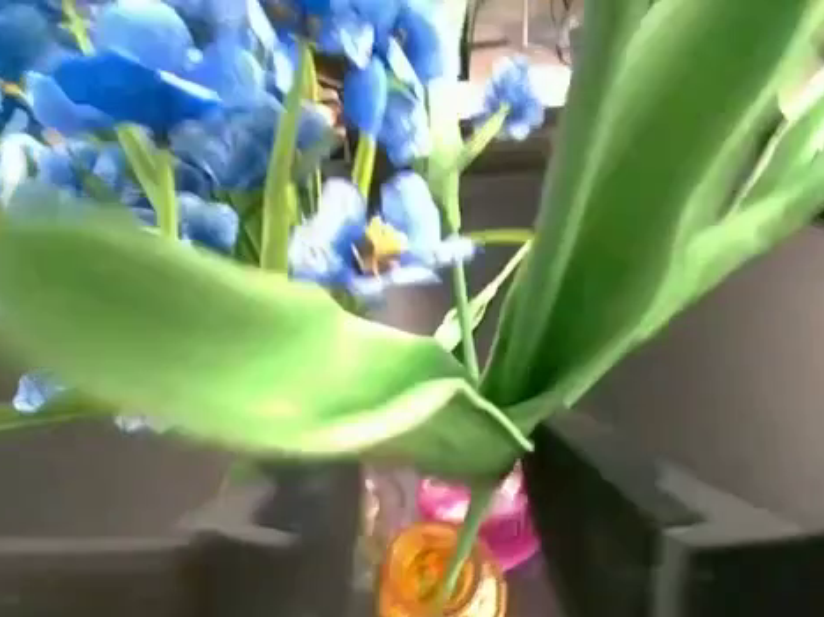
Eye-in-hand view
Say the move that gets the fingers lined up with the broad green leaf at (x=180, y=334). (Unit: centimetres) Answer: left by 3.7 / up by 2.9
